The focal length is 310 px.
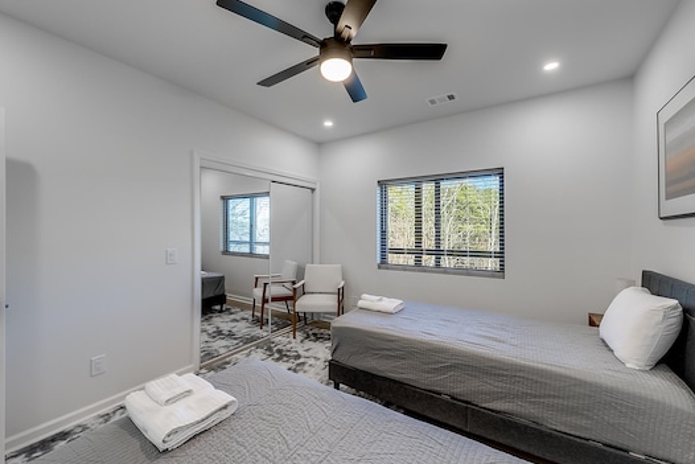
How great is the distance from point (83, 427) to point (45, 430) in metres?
0.21

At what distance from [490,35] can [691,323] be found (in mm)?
2068

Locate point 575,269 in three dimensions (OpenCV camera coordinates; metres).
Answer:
(2.19, 0.35, 3.01)

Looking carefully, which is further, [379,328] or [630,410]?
[379,328]

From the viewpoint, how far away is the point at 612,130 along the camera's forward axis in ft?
9.28

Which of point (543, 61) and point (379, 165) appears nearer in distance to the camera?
point (543, 61)

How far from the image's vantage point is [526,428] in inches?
70.0

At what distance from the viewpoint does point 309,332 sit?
13.4 feet

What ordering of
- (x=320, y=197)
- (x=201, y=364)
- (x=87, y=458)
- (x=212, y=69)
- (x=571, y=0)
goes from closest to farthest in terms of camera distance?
(x=87, y=458) → (x=571, y=0) → (x=212, y=69) → (x=201, y=364) → (x=320, y=197)

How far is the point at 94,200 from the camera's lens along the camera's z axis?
7.56 feet

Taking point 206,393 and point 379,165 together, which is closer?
point 206,393

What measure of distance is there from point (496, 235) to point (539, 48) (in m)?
1.83

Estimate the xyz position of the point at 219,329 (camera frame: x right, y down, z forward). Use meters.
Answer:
(-1.53, 1.17, 3.70)

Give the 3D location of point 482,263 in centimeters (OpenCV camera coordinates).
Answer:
(154, 36, 354)

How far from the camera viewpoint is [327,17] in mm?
1953

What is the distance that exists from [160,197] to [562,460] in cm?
336

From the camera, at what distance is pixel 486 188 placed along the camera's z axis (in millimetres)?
3500

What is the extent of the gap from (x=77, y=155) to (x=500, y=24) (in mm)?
3092

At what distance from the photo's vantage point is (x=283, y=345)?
11.8 feet

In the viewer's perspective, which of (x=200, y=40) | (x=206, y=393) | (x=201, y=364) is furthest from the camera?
(x=201, y=364)

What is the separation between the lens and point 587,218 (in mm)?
2958

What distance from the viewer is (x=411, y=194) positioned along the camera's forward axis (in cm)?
402

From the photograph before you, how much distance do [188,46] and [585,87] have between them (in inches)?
138
